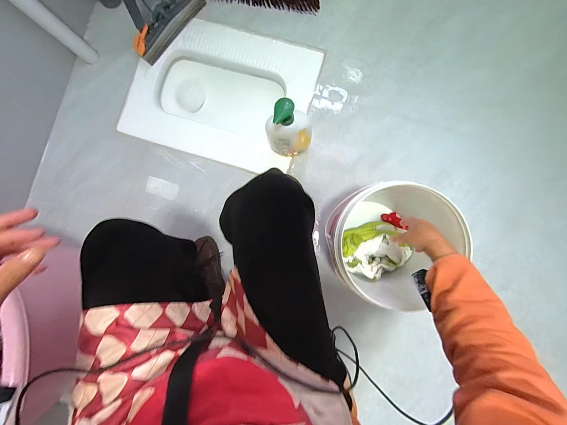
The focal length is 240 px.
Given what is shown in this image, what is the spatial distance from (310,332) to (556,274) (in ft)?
2.986

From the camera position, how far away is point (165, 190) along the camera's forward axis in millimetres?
812

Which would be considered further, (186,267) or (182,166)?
(182,166)

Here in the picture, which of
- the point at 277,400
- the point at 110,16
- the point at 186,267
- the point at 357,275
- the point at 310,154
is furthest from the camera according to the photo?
the point at 110,16

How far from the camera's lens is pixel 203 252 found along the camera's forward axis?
2.384 feet

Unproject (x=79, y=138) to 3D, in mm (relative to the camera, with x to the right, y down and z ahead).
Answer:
(-718, -259, 838)

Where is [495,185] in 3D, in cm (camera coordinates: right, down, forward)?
(66.0, -8.5, 74.1)

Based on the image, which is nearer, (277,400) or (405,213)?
(277,400)

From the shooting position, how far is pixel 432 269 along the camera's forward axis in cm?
37.3

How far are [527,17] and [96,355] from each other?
137.2 cm

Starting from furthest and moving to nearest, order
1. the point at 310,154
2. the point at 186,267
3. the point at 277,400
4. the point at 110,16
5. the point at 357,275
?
the point at 110,16 → the point at 310,154 → the point at 357,275 → the point at 186,267 → the point at 277,400

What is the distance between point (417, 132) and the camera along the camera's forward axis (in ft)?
2.524

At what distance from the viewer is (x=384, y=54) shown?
0.801 metres

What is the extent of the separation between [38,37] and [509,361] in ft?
4.624

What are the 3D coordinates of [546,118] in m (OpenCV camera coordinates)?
(0.783, -0.279, 0.711)

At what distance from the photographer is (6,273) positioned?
8.26 inches

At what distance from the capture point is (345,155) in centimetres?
78.0

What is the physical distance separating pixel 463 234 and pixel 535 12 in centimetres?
82.2

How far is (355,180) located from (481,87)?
1.636ft

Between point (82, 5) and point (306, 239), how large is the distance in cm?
124.6

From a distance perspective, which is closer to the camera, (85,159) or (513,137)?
(513,137)

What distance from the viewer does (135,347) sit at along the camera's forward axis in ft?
1.121

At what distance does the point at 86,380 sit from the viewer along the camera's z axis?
34.1cm
